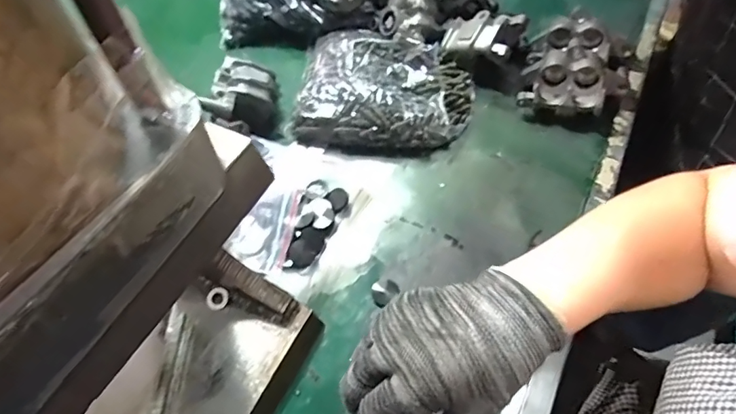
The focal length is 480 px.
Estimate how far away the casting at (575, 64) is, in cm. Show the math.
Edges: (525, 58), (626, 83)
Real span: about 11.5 cm
Span in pixels = sqrt((626 - 525)^2 + (83 - 58)^2) = 104 px
Depth = focal length * real span / span in pixels = 480 * 11.5 / 104 = 53.1 cm
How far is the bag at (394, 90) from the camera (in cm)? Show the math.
Edges: (296, 96), (474, 95)
Real span: about 19.7 cm
Span in pixels = sqrt((474 - 296)^2 + (96 - 95)^2) = 178 px
Depth = focal length * real span / span in pixels = 480 * 19.7 / 178 = 53.1 cm
